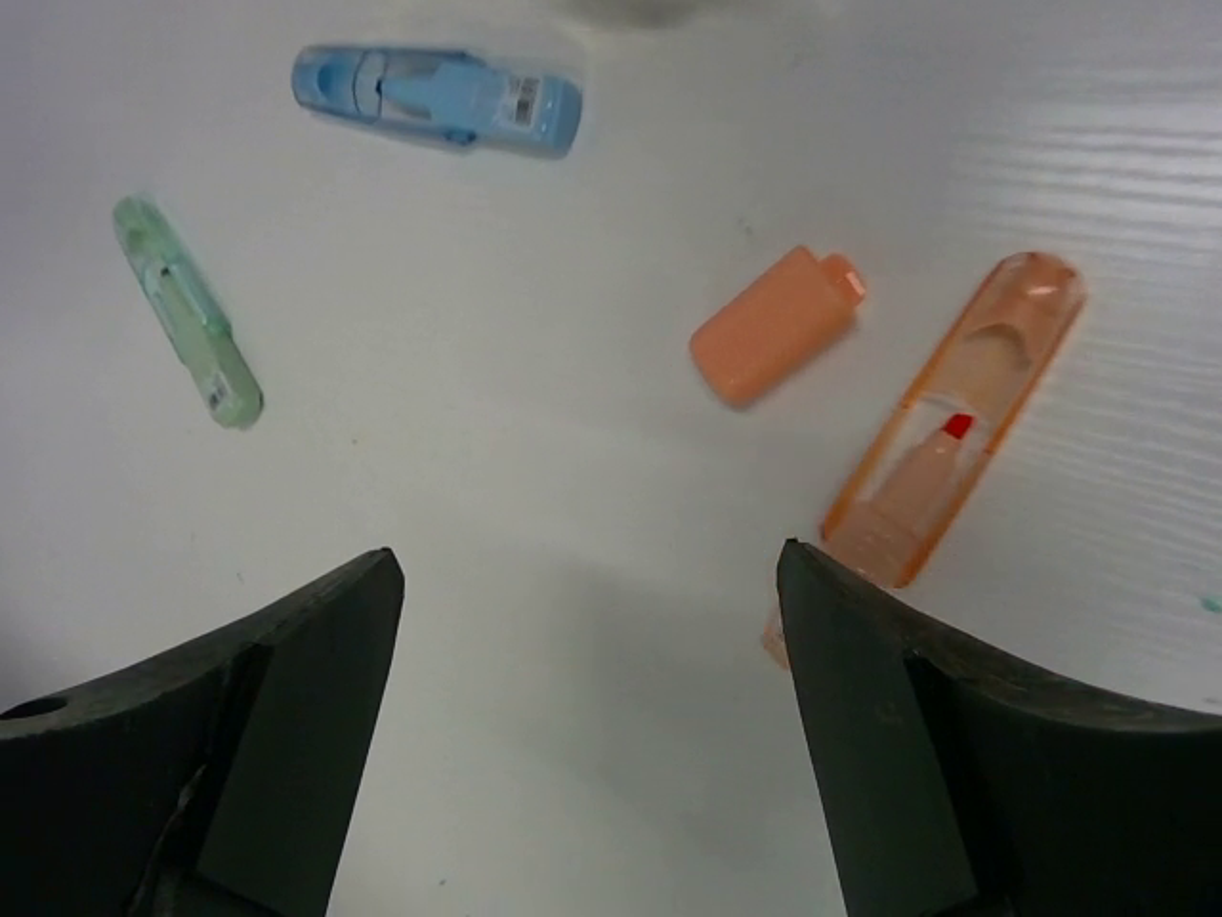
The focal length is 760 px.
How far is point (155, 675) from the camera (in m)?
0.09
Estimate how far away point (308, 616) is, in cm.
10.6
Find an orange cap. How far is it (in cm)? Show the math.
Position in the image: (774, 331)
Edge pixels: (707, 383), (852, 264)
Size in the image = √((852 - 707)² + (383 - 264)²) = 188 px
Physical size ≈ 4.8 cm
Depth = focal length × physical size / size in the image = 760 × 4.8 / 188 = 19.4 cm
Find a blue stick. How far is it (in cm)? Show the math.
Position in the image: (436, 98)
Edge pixels: (428, 140), (444, 50)
Size in the image = √((444 - 428)² + (140 - 50)²) = 91 px
Physical size ≈ 2.9 cm
Depth = focal length × physical size / size in the image = 760 × 2.9 / 91 = 24.2 cm
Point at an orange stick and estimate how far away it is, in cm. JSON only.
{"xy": [955, 423], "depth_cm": 17.8}
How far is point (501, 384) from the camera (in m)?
0.26
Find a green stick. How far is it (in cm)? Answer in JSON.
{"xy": [184, 312], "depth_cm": 32.8}
